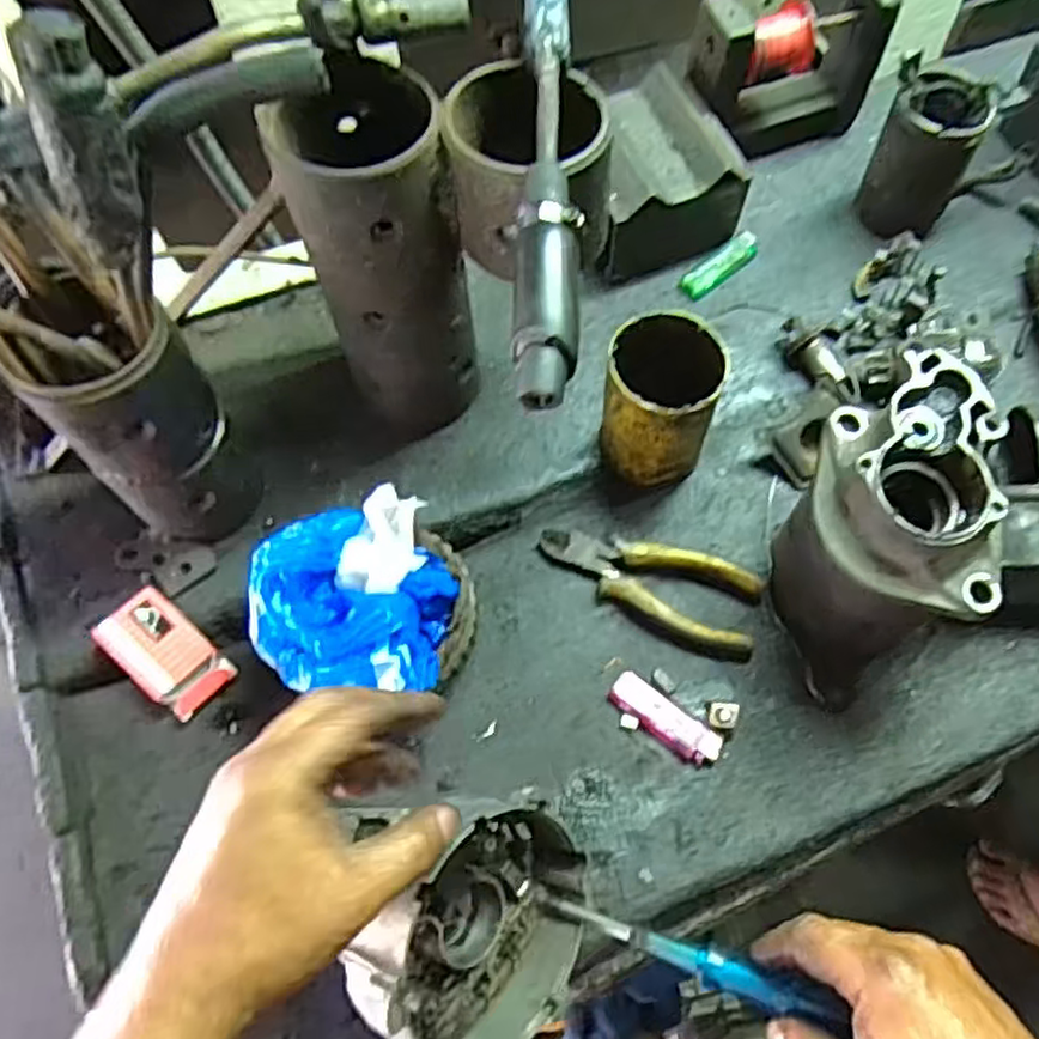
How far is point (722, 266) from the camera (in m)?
0.679
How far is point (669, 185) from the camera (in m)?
0.615
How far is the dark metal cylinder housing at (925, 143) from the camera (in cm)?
66.8
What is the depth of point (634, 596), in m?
0.553
